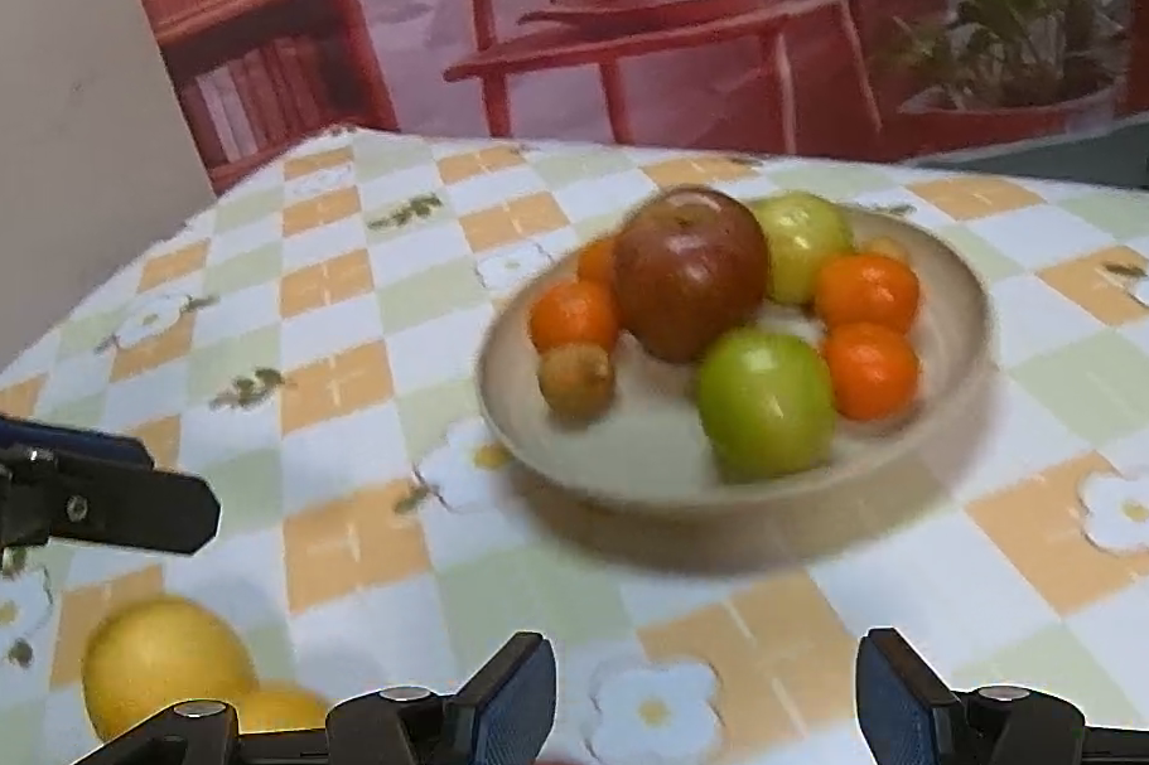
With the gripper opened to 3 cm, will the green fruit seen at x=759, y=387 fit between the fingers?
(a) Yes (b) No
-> (b)
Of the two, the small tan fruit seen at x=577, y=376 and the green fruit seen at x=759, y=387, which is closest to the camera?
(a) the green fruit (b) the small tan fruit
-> (a)
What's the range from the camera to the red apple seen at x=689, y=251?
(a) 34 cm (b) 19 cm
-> (a)
